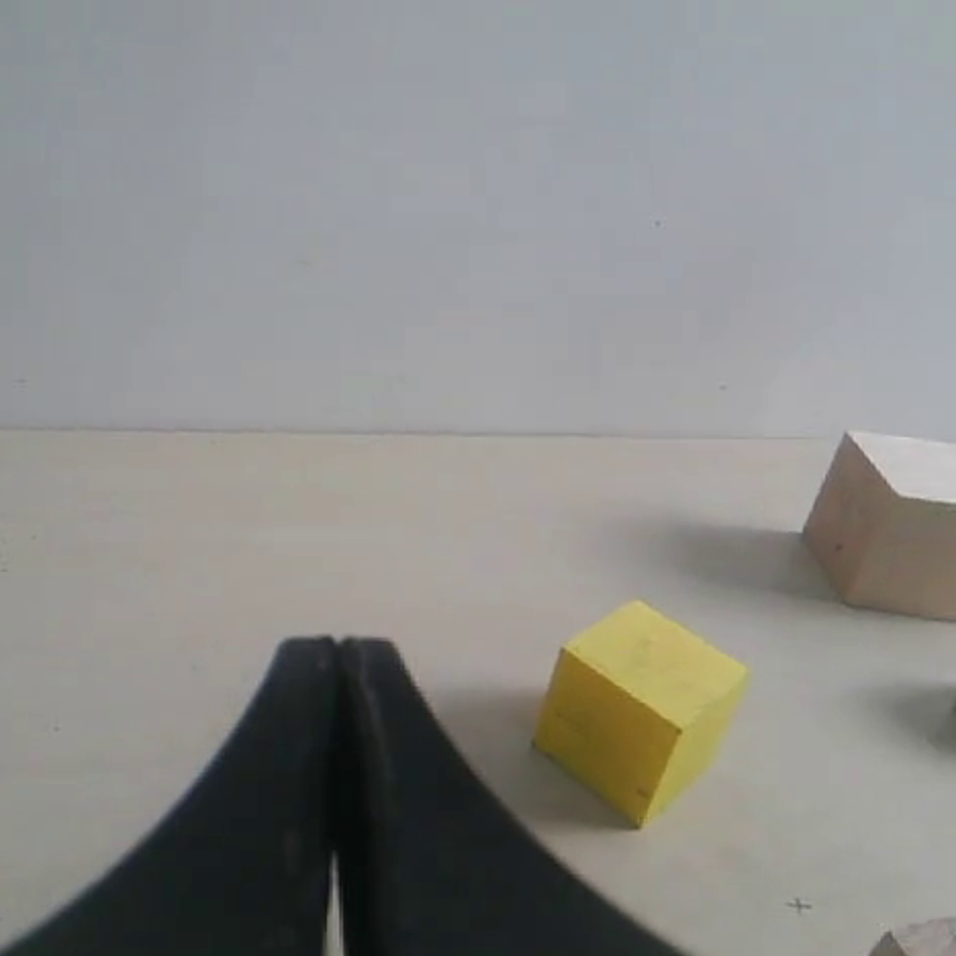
From the camera's view, a person staring at the yellow cube at pixel column 640, row 703 hears 'look at the small wood cube at pixel column 899, row 526'. Which way do they turn, right or left? Answer: right
Seen from the reverse side of a transparent slide of this photo, which side of the yellow cube at pixel column 640, row 703 is the small wood cube at pixel column 899, row 526 on: right or left? Answer: left
